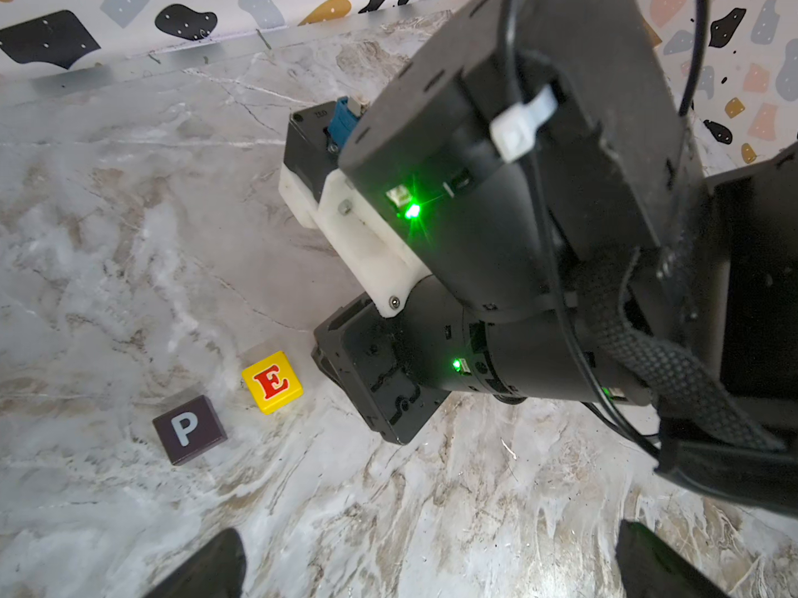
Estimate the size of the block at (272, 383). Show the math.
Real size ~ 3.1 cm
Opposite edges: (261, 361), (284, 405)
Size in the image = sqrt((284 - 261)**2 + (405 - 361)**2) = 50 px
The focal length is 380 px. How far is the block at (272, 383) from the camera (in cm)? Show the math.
Depth = focal length * real size / size in the image = 380 * 3.1 / 50 = 23.6 cm
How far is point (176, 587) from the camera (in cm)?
7.4
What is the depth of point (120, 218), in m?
0.265
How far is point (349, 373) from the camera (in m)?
0.175
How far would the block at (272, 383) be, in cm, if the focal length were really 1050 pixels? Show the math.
Depth = focal length * real size / size in the image = 1050 * 3.1 / 50 = 65.1 cm
